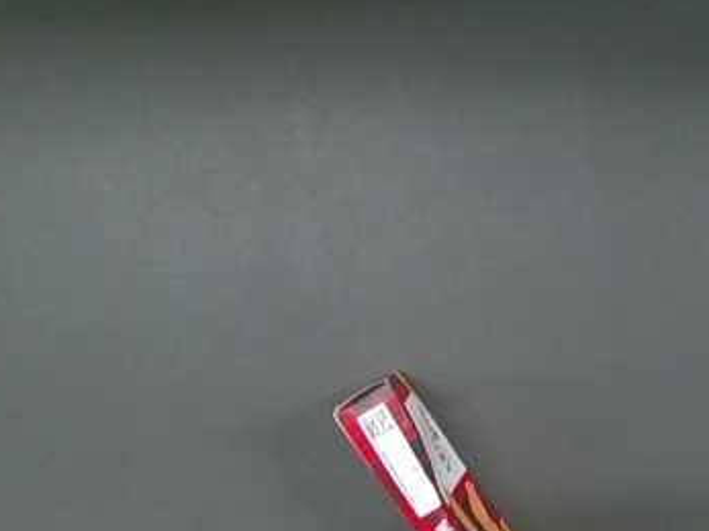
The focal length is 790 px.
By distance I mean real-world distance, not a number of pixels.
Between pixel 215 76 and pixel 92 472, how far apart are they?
310mm

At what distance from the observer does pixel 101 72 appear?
635mm

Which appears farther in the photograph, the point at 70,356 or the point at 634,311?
the point at 70,356

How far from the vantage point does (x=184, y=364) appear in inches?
24.14

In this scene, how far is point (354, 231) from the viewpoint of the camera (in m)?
0.600

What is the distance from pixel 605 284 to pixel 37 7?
1.523ft

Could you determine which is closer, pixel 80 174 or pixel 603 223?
pixel 603 223

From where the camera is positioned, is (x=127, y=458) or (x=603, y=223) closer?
(x=603, y=223)

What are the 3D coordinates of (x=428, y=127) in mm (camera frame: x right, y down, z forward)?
(56, -100, 596)

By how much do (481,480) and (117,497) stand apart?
0.276m

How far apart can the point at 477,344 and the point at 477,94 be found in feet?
0.599

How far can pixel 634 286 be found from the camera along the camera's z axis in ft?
1.856

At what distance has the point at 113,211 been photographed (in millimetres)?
628

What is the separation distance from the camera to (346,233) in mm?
601

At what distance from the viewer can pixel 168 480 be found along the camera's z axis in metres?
0.610

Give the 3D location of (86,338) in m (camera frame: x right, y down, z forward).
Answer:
(-0.198, 0.057, 0.625)

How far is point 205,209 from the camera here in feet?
2.026

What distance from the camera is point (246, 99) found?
618 millimetres

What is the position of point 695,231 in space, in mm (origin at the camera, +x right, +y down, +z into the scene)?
(251, -26, 561)

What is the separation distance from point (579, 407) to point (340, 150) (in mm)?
260

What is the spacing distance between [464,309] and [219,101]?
236 mm
